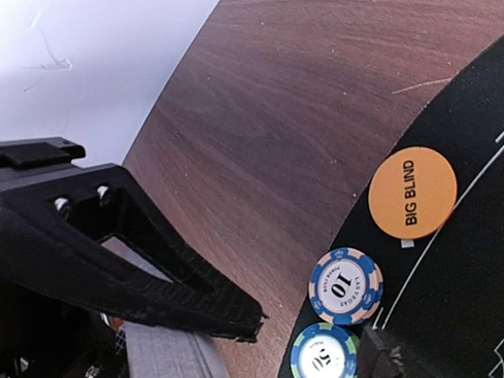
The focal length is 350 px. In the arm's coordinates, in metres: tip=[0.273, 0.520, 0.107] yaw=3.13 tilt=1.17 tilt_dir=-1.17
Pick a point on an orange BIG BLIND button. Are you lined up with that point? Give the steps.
Orange BIG BLIND button: at (412, 192)
Spot straight below the gripper: (262, 350)
Error right in the image ≈ 0.029 m
Error up in the image ≈ 0.072 m
Image right, in the arm's axes = (cos(yaw), sin(yaw)) = (cos(3.13), sin(3.13)) = (-1.000, 0.012)
Image up, in the arm's axes = (-sin(yaw), cos(yaw)) = (-0.012, -1.000)
Move = error right * image right + error up * image up = 0.029 * (-1.000, 0.012) + 0.072 * (-0.012, -1.000) = (-0.030, -0.072) m
New position = tip + move = (0.273, 0.520) + (-0.030, -0.072) = (0.243, 0.448) m
Distance to move = sqrt((-0.030)^2 + (-0.072)^2) = 0.078 m
Lined up (within 0.02 m)? 0.078 >= 0.02, so no
